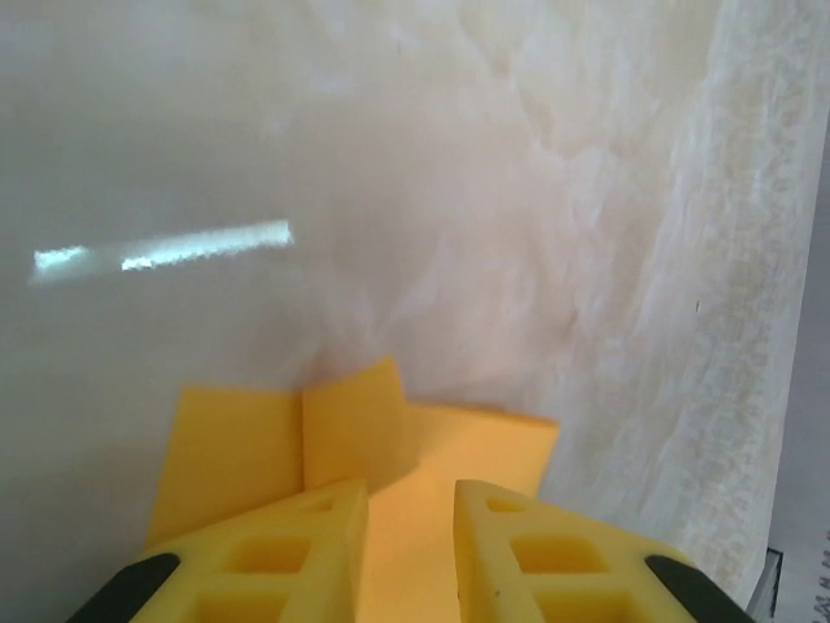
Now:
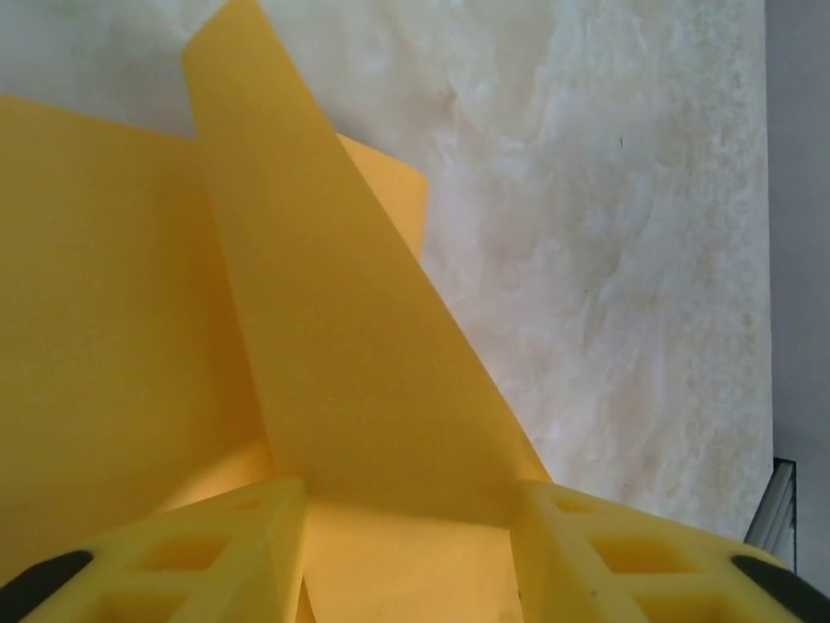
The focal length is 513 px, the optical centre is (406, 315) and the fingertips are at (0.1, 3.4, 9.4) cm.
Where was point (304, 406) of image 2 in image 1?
out of view
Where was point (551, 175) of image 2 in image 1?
[639, 361]
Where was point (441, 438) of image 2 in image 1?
out of view
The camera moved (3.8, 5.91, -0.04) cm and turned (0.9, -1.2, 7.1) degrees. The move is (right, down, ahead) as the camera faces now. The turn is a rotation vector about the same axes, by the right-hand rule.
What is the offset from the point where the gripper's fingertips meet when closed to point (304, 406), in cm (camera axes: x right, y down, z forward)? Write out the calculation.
Match in image 1: out of view, so can't triangulate
Depth ~ 8.9 cm
Right of the camera = (x - centre x) * depth / focal length = (304 - 406) * 8.9 / 513 = -1.8 cm
Down from the camera = (y - centre y) * depth / focal length = (406 - 315) * 8.9 / 513 = 1.6 cm
From the fingertips = (right, down, depth) - fingertips = (-1.8, 1.6, 8.9) - (0.1, 3.4, 9.4) = (-1.9, -1.8, -0.5) cm
If I closed now, would that point be between the fingertips? no
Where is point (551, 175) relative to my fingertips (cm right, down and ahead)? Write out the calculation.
Match in image 1: (639, 361)
Lens distortion: small
Corrected for the turn = (639, 361) rotated by (-0.9, 1.2, -7.1) degrees = (657, 339)
Shift in y = 339 - 175 = 164 px
Pixels from centre = 339 - 315 = 24 px
Depth = (focal length * move down - pixels from centre * move ahead) / shift = (513 * 5.91 - 24 * (-0.04)) / 164 = (3031.83 - (-0.96)) / 164 = 3032.79 / 164 = 18.5 cm
Right of the camera = (x - centre x) * depth / focal length = (551 - 406) * 18.5 / 513 = 5.2 cm
Down from the camera = (y - centre y) * depth / focal length = (175 - 315) * 18.5 / 513 = -5.0 cm
From the fingertips = (right, down, depth) - fingertips = (5.2, -5.0, 18.5) - (0.1, 3.4, 9.4) = (5.1, -8.4, 9.1) cm
If I closed now, would that point be between the fingertips? no
